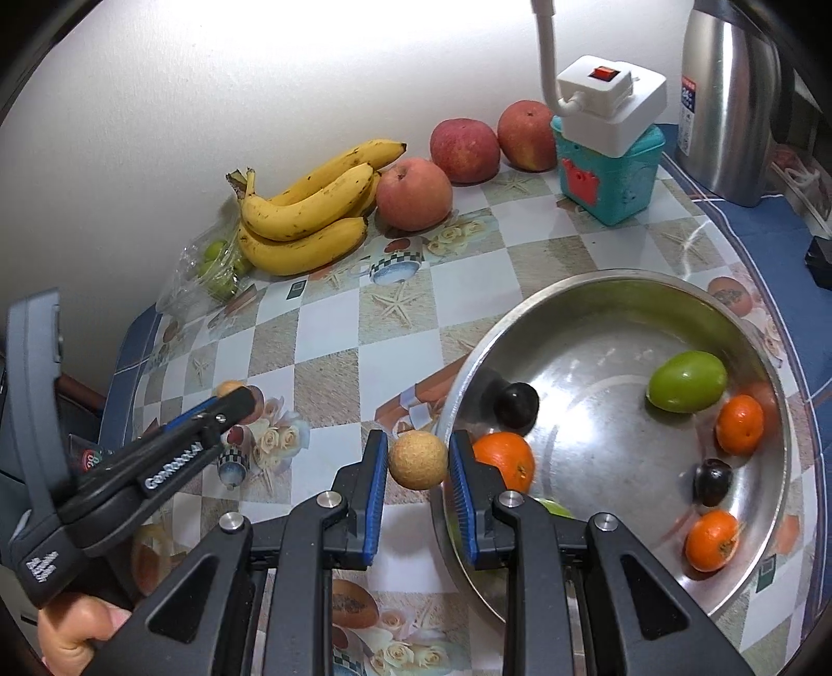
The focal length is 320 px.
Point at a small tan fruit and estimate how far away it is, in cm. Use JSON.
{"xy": [417, 458], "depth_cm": 11.9}
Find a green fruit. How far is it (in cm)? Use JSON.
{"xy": [686, 376], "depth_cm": 13.2}
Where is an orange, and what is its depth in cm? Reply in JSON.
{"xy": [507, 451], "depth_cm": 15.4}
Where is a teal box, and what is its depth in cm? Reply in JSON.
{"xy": [613, 189], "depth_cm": 18.5}
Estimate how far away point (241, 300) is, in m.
0.36
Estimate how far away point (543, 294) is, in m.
0.18
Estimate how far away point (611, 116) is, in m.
0.12
